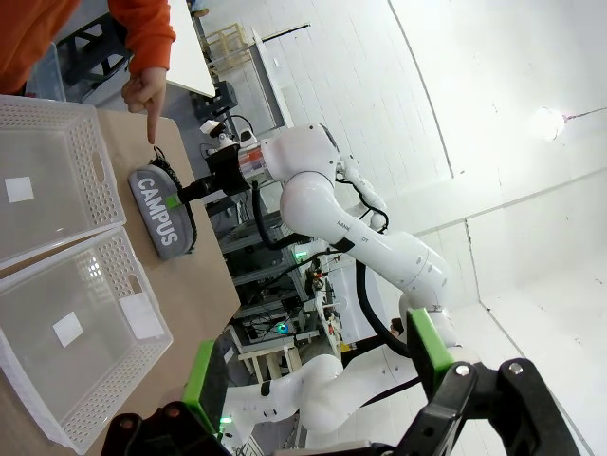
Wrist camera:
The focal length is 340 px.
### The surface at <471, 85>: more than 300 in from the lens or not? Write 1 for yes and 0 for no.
0

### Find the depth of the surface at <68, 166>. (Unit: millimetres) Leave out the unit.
482

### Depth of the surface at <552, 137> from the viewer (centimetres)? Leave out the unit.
256.3

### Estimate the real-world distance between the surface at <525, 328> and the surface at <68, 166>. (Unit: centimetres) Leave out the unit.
423.4

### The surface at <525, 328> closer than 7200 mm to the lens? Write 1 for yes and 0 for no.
1

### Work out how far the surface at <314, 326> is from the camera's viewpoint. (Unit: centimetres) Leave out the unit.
274.7

